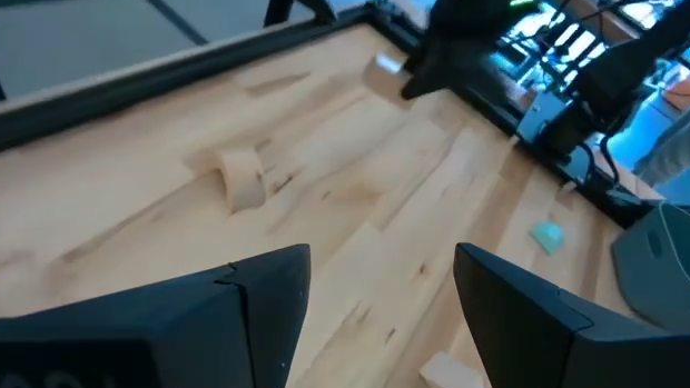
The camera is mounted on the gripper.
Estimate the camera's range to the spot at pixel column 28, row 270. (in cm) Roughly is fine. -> 24 centimetres
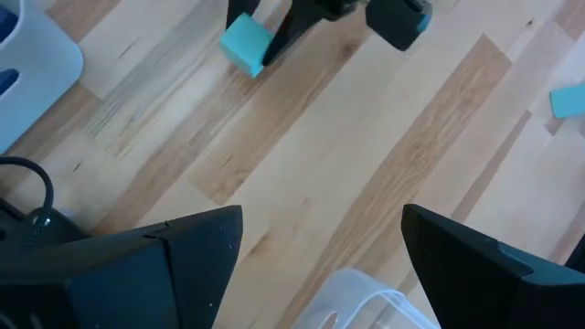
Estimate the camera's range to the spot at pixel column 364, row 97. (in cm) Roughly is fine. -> 28 centimetres
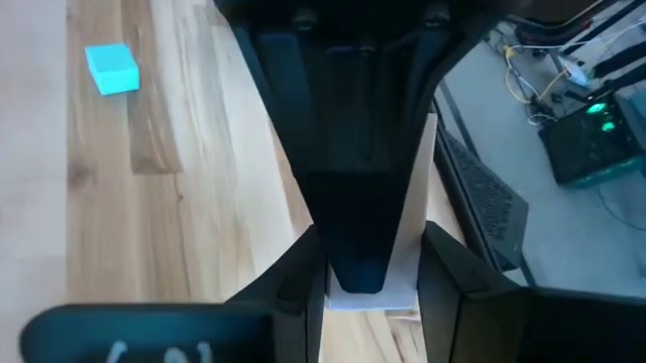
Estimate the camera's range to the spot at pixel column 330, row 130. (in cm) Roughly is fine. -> 6 centimetres
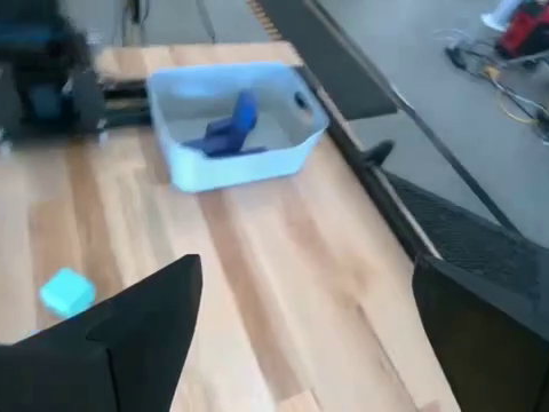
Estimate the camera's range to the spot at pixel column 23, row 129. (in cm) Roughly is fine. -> 42 centimetres
